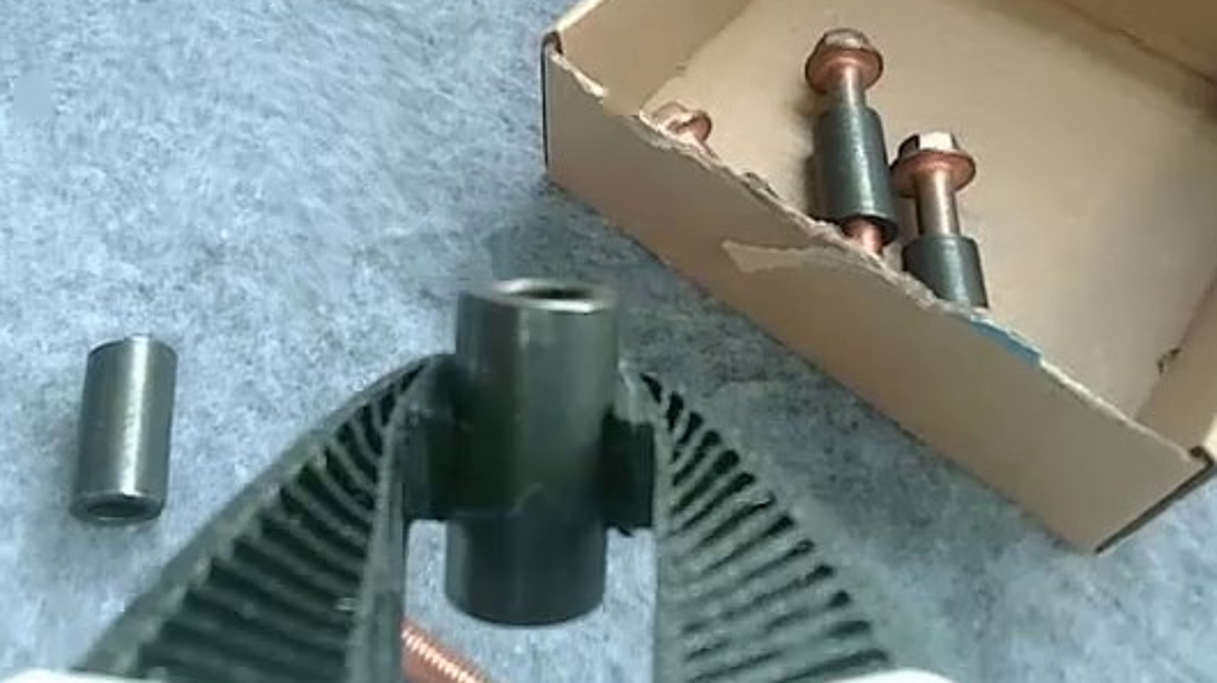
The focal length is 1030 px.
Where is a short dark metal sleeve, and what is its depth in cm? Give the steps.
Location: (127, 426)
Opposite edges: (117, 522), (132, 336)
Apparent size = sqrt((132 - 117)**2 + (522 - 336)**2) = 187 px
True size ~ 3.8 cm
Distance from the camera = focal length * true size / apparent size = 1030 * 3.8 / 187 = 20.9 cm
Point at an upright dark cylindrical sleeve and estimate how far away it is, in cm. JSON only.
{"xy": [530, 479], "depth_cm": 11.4}
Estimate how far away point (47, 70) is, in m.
0.28
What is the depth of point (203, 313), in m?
0.24
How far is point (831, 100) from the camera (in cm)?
27.4
